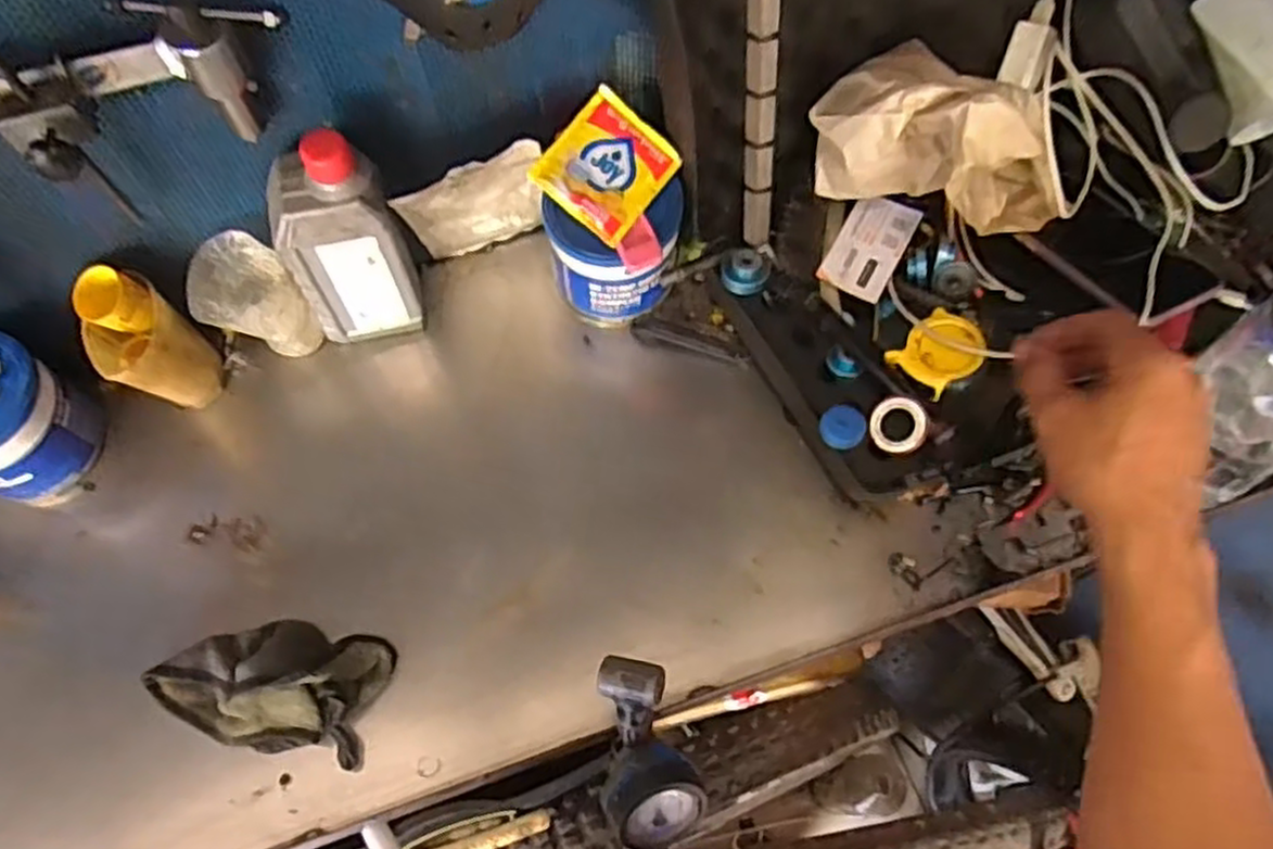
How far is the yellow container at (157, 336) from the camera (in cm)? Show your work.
Endpoints: (76, 278), (209, 405)
Real span ≈ 14.0 cm
Apparent span = sqrt((209 - 76)^2 + (405 - 278)^2) = 184 px
Focal length ≈ 810 px
Depth = focal length * real span / apparent span = 810 * 14.0 / 184 = 61.6 cm
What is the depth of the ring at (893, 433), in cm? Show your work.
Endpoints: (867, 424), (930, 424)
Real span ≈ 4.4 cm
Apparent span = 930 - 867 = 63 px
Depth = focal length * real span / apparent span = 810 * 4.4 / 63 = 56.6 cm
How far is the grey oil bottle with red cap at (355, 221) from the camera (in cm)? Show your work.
Endpoints: (302, 133), (404, 334)
Real span ≈ 16.8 cm
Apparent span = sqrt((404 - 302)^2 + (334 - 133)^2) = 225 px
Depth = focal length * real span / apparent span = 810 * 16.8 / 225 = 60.5 cm
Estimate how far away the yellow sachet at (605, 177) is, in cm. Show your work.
Endpoints: (646, 122), (568, 214)
Real span ≈ 8.8 cm
Apparent span = sqrt((646 - 568)^2 + (214 - 122)^2) = 121 px
Depth = focal length * real span / apparent span = 810 * 8.8 / 121 = 58.9 cm
